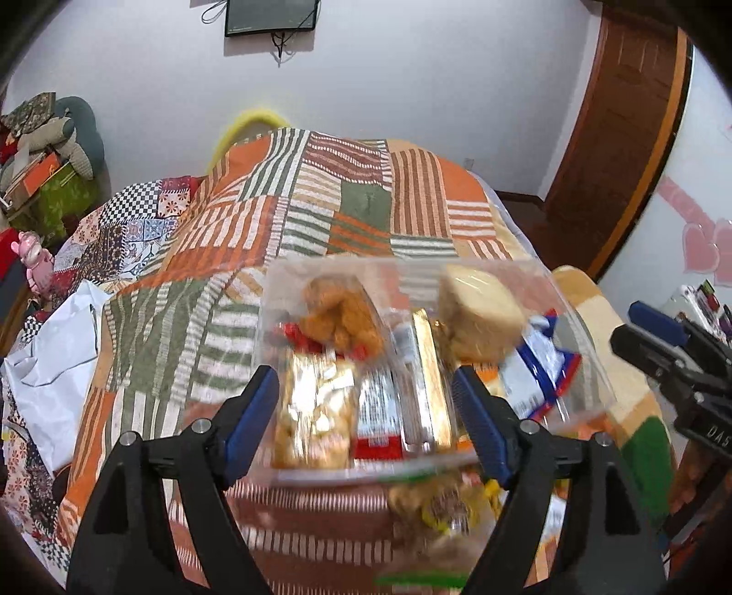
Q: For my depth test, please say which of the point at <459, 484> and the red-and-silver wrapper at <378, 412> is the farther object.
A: the red-and-silver wrapper at <378, 412>
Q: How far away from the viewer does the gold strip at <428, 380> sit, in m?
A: roughly 0.187 meters
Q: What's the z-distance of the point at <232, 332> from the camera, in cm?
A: roughly 23.1 centimeters
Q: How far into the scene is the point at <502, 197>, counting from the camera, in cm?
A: roughly 192.4 centimeters
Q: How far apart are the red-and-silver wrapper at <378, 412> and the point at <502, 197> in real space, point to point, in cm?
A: roughly 220.3 centimeters
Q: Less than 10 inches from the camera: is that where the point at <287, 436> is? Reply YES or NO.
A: YES
